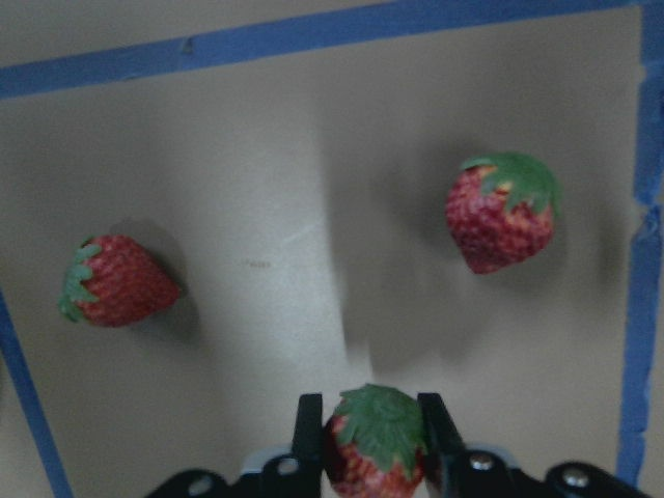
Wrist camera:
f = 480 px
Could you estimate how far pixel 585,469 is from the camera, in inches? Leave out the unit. 4.1
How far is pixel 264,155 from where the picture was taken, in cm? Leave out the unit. 15.8
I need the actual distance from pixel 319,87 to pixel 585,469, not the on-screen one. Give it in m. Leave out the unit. 0.124
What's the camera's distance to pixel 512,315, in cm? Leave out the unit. 16.2
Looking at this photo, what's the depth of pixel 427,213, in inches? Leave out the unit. 6.2
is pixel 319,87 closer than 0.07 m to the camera No
